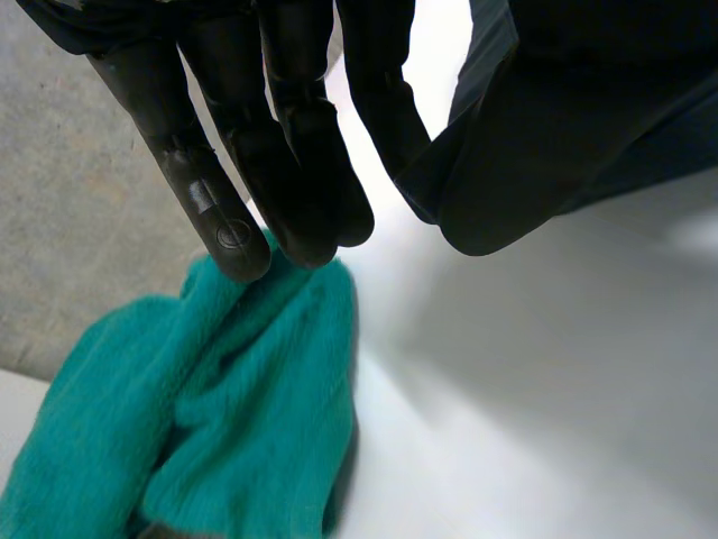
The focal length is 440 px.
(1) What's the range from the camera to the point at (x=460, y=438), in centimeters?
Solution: 15.9 cm
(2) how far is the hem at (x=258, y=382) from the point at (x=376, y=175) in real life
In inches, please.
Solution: 6.5 in
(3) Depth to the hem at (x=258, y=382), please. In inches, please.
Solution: 8.8 in
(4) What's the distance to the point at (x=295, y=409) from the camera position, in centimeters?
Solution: 21.4 cm
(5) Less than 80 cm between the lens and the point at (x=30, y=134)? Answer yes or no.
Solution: yes
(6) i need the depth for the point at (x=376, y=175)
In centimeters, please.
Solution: 31.3 cm
